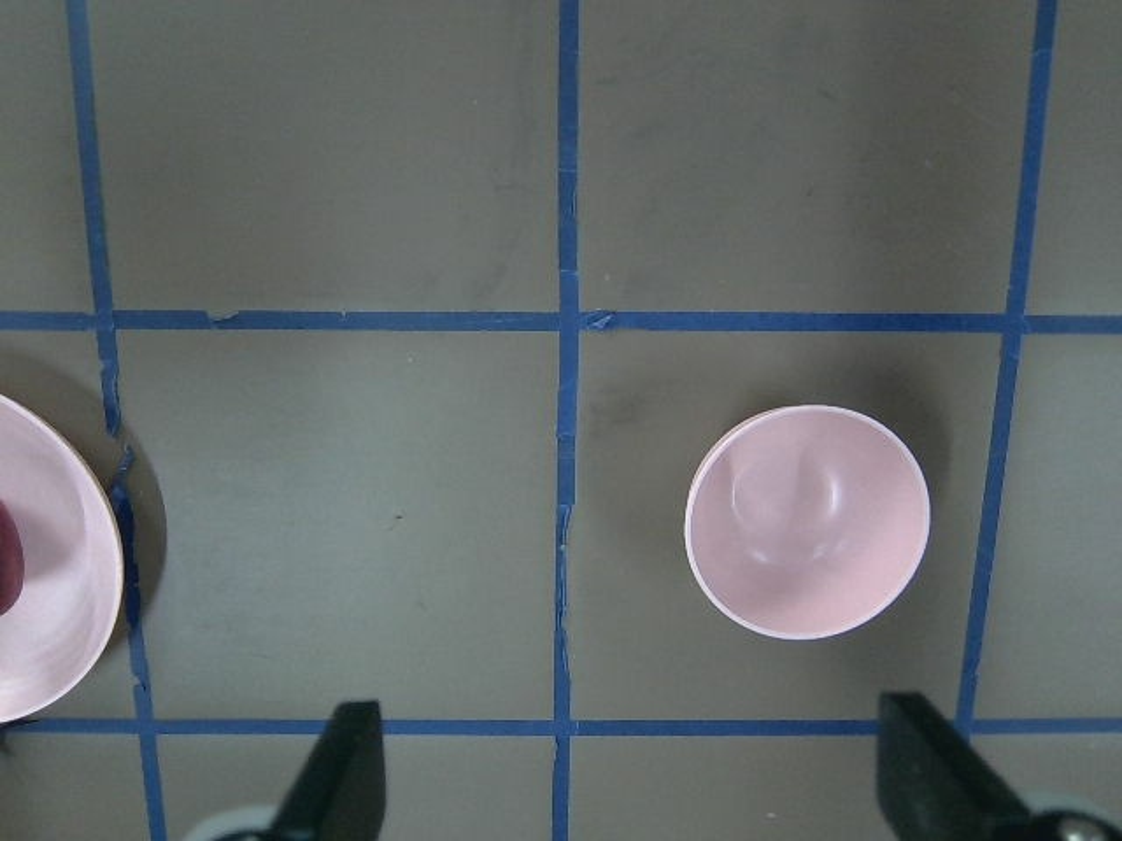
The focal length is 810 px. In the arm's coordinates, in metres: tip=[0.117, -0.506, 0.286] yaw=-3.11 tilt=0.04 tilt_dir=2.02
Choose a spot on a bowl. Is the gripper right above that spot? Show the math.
Bowl: at (56, 629)
Where the gripper would land: (582, 456)
Offset right in the picture ≈ -0.298 m
Offset up in the picture ≈ -0.091 m
Picture right, in the arm's axes = (cos(yaw), sin(yaw)) = (cos(-3.11), sin(-3.11)) = (-1.000, -0.032)
Picture up, in the arm's axes = (-sin(yaw), cos(yaw)) = (0.032, -1.000)
Move = offset right × picture right + offset up × picture up = -0.298 × (-1.000, -0.032) + (-0.091) × (0.032, -1.000) = (0.295, 0.101) m
Target = tip + move = (0.117, -0.506) + (0.295, 0.101) = (0.412, -0.405) m
Distance to move = √(0.295² + 0.101²) = 0.312 m
Lined up (within 0.02 m)? 0.312 ≥ 0.02, so no
